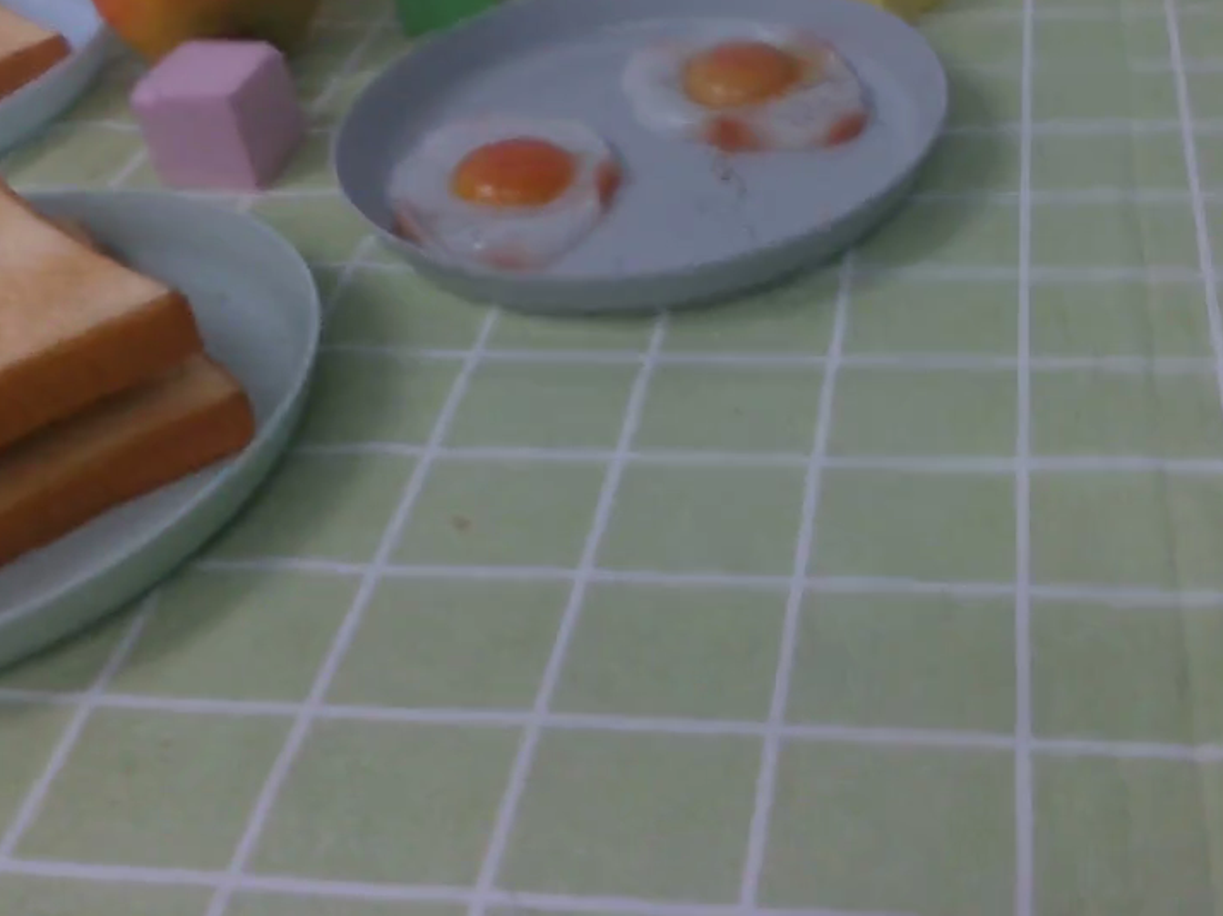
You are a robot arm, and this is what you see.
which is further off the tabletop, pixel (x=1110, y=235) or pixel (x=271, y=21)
pixel (x=271, y=21)
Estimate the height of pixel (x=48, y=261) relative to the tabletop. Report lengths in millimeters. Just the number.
43
